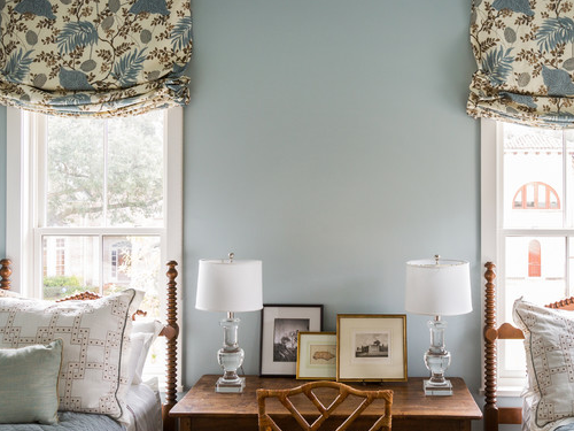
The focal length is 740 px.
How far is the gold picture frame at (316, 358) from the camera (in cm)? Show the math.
Edge pixels: (315, 331), (315, 379)
Physical size ~ 23.0 cm
Size in pixels = 379 - 331 = 48 px
Distance from the camera = focal length * physical size / size in pixels = 740 * 23.0 / 48 = 354.6 cm
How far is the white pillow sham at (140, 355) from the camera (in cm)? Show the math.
Edge pixels: (144, 332), (128, 384)
Physical size ~ 25.4 cm
Size in pixels = sqrt((144 - 128)**2 + (384 - 332)**2) = 54 px
Distance from the camera = focal length * physical size / size in pixels = 740 * 25.4 / 54 = 348.1 cm
